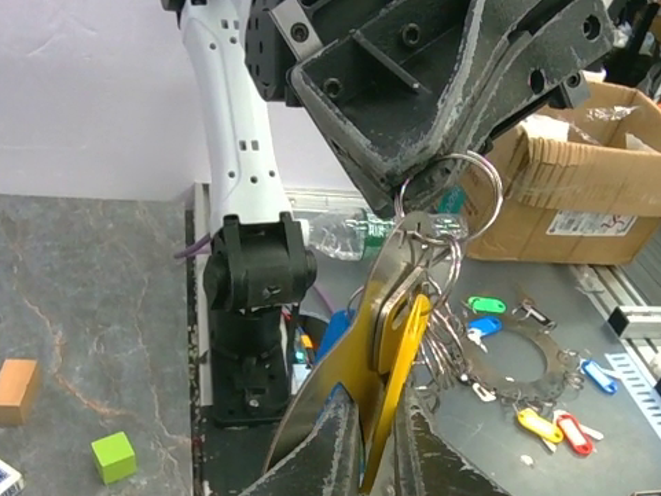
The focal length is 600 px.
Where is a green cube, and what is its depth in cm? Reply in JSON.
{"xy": [111, 458], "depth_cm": 44.8}
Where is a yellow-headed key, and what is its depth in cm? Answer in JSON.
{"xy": [396, 352], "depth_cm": 12.9}
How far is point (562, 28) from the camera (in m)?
0.185
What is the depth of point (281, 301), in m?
0.505
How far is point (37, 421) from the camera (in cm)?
48.2
